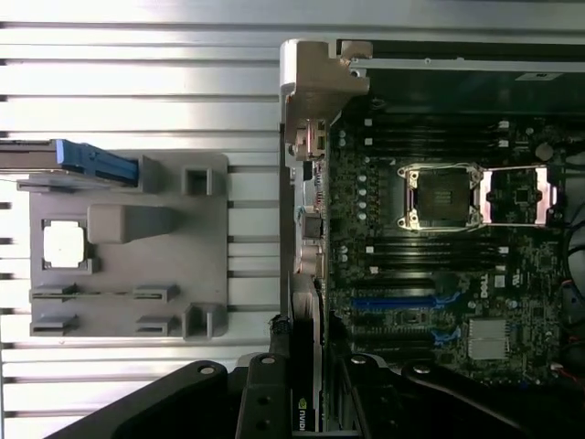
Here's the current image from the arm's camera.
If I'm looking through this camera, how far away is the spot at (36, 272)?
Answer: It's roughly 39.6 cm from the lens.
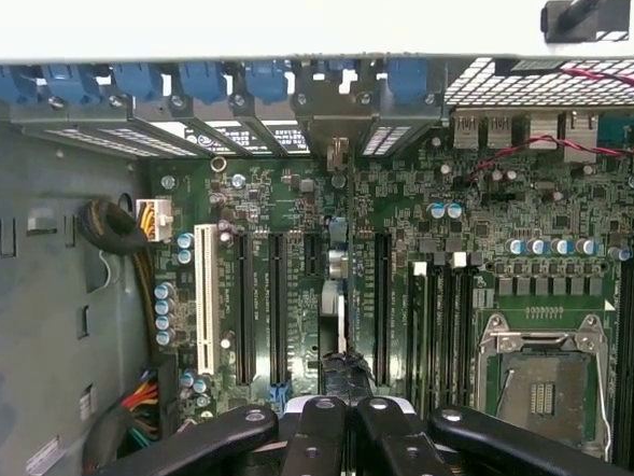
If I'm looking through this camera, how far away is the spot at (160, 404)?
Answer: It's roughly 23.4 cm from the lens.
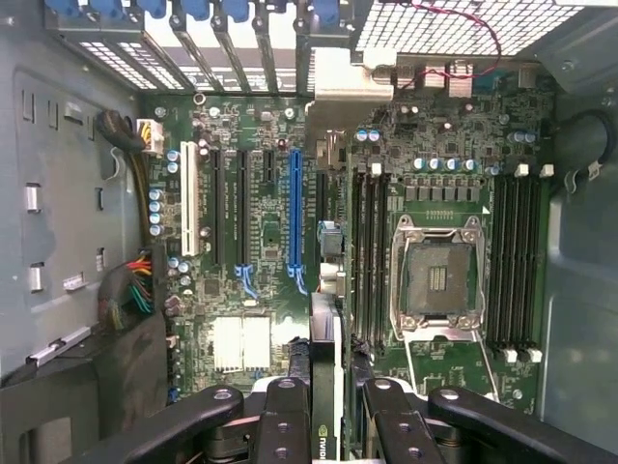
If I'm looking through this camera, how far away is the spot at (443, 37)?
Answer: It's roughly 23.3 cm from the lens.
